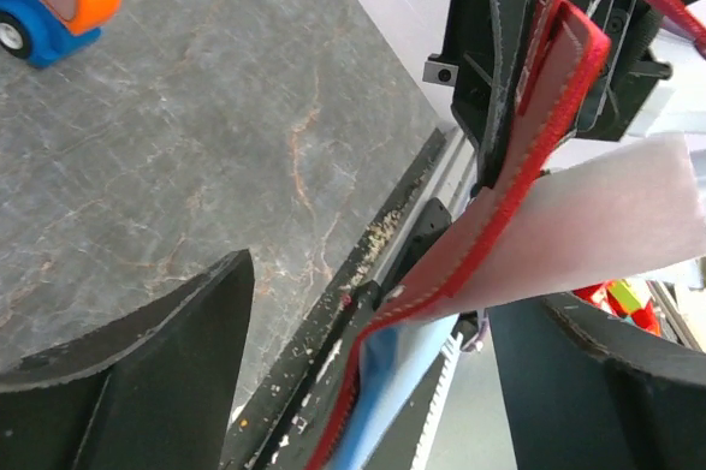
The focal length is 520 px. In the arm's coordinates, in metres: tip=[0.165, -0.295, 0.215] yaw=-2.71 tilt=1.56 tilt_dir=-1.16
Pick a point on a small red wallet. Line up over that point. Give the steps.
Small red wallet: pixel (570, 46)
Spot straight below the gripper: (85, 413)
Offset right in the image ≈ -0.022 m, after correcting for the viewing angle (in raw pixels, the point is right of the landing spot)
Offset up in the image ≈ 0.006 m
Image right, in the arm's axes = (cos(yaw), sin(yaw)) = (cos(-2.71), sin(-2.71)) = (-0.908, -0.418)
Image up, in the arm's axes = (-sin(yaw), cos(yaw)) = (0.418, -0.908)
Move = offset right × image right + offset up × image up = -0.022 × (-0.908, -0.418) + 0.006 × (0.418, -0.908) = (0.022, 0.004) m
Target = tip + move = (0.165, -0.295) + (0.022, 0.004) = (0.187, -0.291) m
Distance to move = √(0.022² + 0.004²) = 0.022 m
Lined up already (within 0.02 m)? 0.022 ≥ 0.02, so no
